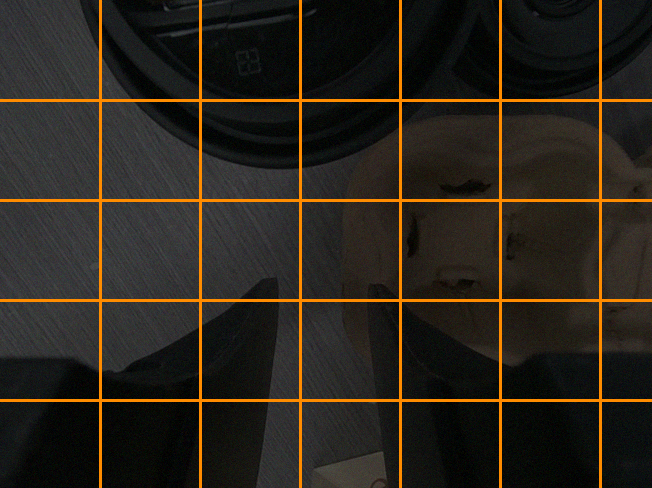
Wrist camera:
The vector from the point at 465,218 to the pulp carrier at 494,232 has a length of 1.6 cm.
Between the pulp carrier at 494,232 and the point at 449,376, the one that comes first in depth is the point at 449,376.
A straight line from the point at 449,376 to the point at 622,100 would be 19.3 cm long.
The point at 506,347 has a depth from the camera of 16.4 cm.
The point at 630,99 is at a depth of 18.9 cm.
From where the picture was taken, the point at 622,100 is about 18.9 cm away.
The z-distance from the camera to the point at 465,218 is 19.1 cm.
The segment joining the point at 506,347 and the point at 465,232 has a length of 5.5 cm.
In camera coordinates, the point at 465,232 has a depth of 19.2 cm.
